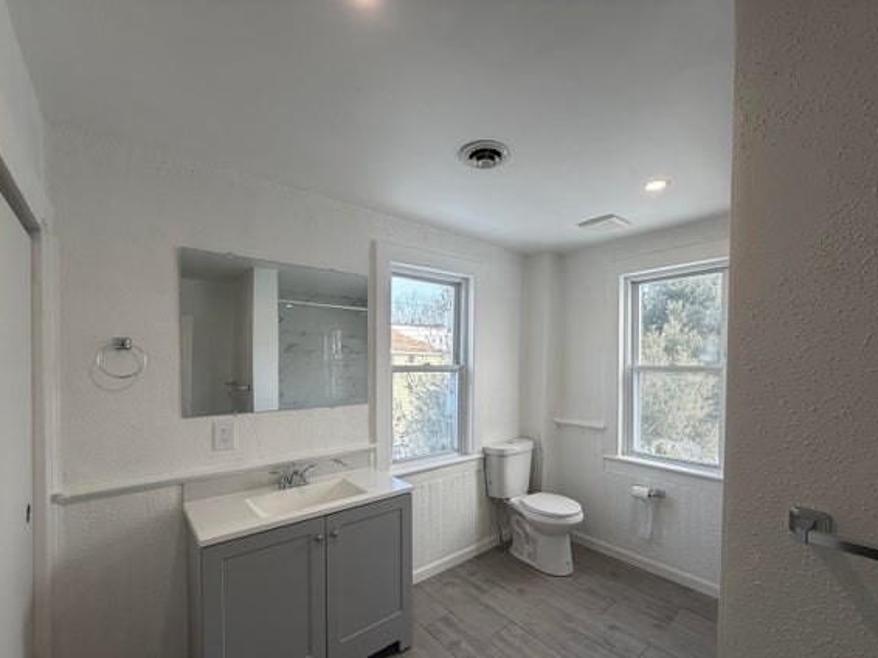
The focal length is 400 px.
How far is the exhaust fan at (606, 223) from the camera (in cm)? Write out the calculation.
Opposite edges: (577, 225), (630, 222)
Real size ≈ 33.4 cm
Size in pixels = √((630 - 577)² + (225 - 222)²) = 53 px
Distance = focal length × real size / size in pixels = 400 × 33.4 / 53 = 252.1 cm
